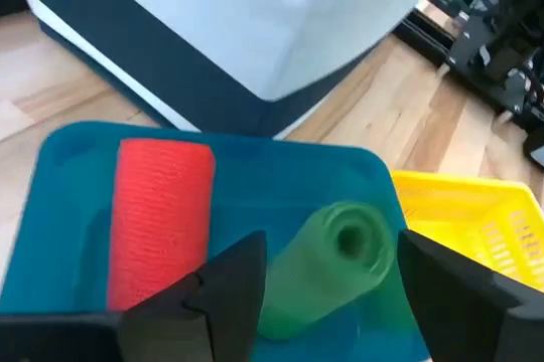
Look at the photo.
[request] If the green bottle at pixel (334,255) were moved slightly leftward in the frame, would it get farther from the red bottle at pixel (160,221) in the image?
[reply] no
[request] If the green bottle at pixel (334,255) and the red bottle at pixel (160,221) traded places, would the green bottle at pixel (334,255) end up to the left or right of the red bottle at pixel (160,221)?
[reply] left
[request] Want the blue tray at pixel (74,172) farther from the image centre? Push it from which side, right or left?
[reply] right
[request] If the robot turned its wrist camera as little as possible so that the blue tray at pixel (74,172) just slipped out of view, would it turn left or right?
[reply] right
